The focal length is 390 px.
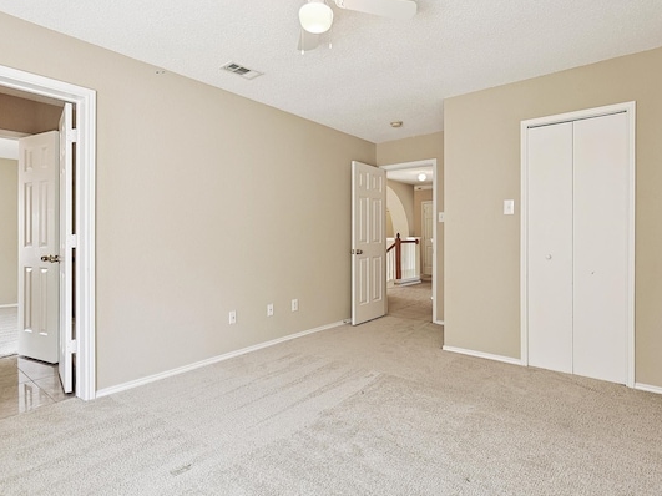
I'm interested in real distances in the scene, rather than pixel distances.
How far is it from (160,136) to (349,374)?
93.2 inches

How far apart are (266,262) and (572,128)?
2.91 meters

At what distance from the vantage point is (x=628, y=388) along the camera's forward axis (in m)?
2.71

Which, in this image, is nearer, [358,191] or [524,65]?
[524,65]

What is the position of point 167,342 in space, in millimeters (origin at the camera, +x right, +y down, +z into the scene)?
(-1281, 740, 3107)

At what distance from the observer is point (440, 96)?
357 cm

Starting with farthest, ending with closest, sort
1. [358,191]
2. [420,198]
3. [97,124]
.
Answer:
[420,198]
[358,191]
[97,124]

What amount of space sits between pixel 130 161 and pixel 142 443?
1.89 meters

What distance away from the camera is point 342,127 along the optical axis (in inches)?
183

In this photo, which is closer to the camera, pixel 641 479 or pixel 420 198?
pixel 641 479

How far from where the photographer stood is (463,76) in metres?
3.11

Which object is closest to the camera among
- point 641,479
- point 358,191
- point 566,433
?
point 641,479

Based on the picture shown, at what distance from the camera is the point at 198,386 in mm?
2880

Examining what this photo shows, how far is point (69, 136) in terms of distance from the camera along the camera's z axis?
2734 mm

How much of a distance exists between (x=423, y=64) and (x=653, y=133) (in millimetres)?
1693

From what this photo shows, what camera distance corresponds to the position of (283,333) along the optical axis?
13.4ft

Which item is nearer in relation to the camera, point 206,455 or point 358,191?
point 206,455

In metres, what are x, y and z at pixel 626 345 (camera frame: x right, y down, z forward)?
(2.16, 0.71, 2.76)

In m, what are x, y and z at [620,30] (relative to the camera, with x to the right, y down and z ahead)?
(1.83, -1.38, 2.39)

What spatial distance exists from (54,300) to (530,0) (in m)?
4.03

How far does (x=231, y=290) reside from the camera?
3.57 meters

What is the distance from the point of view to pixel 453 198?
3.61m

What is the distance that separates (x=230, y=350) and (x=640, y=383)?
3.24 metres
